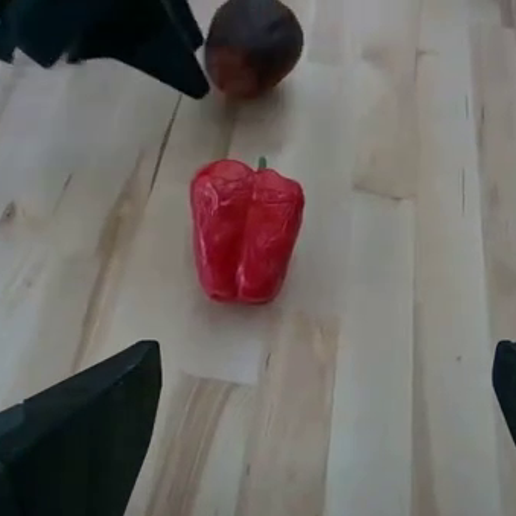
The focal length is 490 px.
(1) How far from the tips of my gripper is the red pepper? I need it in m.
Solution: 0.161 m
